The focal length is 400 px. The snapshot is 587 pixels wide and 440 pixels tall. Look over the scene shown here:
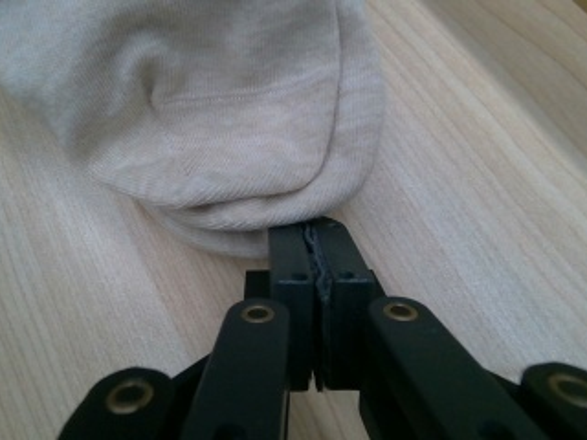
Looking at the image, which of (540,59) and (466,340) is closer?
(466,340)

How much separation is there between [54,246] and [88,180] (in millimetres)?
22

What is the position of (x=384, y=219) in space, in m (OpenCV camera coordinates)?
(0.026, 0.000, 0.118)

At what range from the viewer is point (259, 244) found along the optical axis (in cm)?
9.6

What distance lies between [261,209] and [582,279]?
0.093 metres

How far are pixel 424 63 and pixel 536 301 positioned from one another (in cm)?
8.0

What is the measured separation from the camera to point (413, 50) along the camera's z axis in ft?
0.443

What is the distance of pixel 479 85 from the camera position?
13.2 cm

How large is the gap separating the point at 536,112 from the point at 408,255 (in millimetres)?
64

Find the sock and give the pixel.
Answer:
(202, 118)

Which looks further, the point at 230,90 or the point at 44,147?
the point at 44,147

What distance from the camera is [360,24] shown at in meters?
0.088

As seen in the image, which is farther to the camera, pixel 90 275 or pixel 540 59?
pixel 540 59

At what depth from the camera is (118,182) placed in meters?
0.085

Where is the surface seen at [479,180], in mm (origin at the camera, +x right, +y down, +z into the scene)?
(55, -12, 122)

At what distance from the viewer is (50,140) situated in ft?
0.403

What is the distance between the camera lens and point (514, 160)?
12.4 centimetres

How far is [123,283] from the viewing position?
11.0cm
